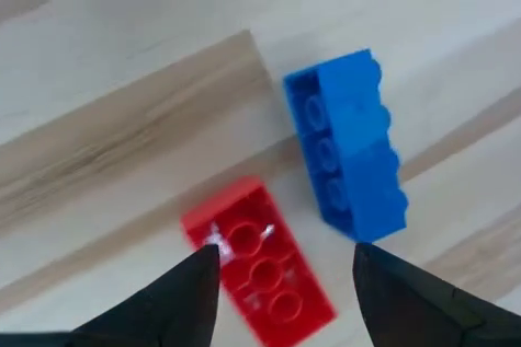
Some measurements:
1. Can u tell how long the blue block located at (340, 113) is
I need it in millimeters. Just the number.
62
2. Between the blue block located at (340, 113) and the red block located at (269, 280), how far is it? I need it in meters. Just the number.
0.063
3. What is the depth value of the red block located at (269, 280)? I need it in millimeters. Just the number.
129
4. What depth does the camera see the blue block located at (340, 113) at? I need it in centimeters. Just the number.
11.1
